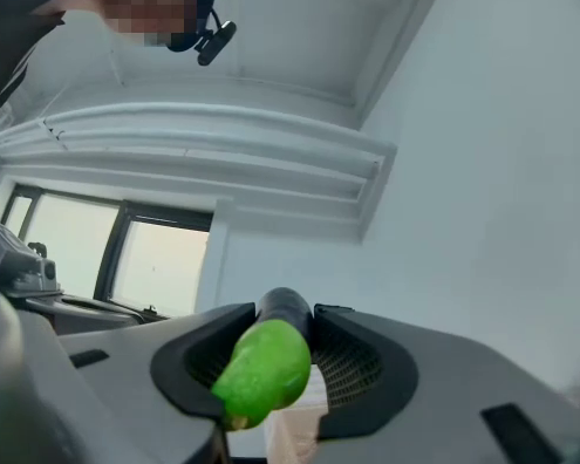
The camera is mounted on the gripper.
The surface at x=236, y=227 vs the surface at x=271, y=99, which is nearer the lens?
[A] the surface at x=236, y=227
[B] the surface at x=271, y=99

A

Tell me which of the surface at x=349, y=273 and the surface at x=199, y=77 sits nearer to the lens.
[A] the surface at x=349, y=273
[B] the surface at x=199, y=77

A

What's the distance from my viewpoint to the surface at x=297, y=256?
[A] 1.129 metres
[B] 2.225 metres
[C] 1.585 metres
[D] 0.804 metres

A

